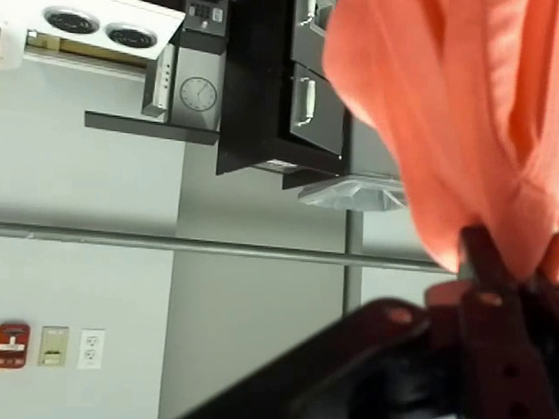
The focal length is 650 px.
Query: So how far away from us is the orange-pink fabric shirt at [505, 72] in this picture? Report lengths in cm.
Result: around 14.7 cm
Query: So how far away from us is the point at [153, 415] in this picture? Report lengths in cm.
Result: around 240.8 cm
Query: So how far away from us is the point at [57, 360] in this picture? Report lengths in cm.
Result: around 233.5 cm
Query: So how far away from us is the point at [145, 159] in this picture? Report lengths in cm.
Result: around 251.9 cm
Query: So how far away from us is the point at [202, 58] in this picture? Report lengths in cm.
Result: around 234.0 cm
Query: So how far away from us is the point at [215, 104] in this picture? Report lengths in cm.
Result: around 232.8 cm
